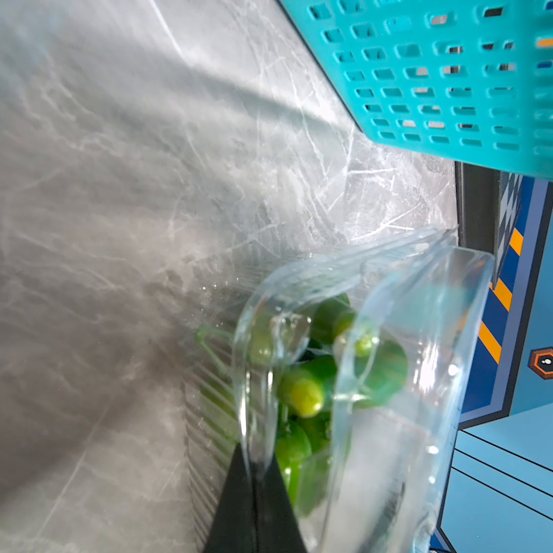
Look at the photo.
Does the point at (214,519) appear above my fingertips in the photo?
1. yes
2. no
2
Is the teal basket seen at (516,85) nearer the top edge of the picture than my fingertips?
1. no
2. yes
2
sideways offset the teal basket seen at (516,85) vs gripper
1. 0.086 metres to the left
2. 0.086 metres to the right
2
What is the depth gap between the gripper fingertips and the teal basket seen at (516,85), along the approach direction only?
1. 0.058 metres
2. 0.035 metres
1
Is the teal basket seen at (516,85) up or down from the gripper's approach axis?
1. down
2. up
2
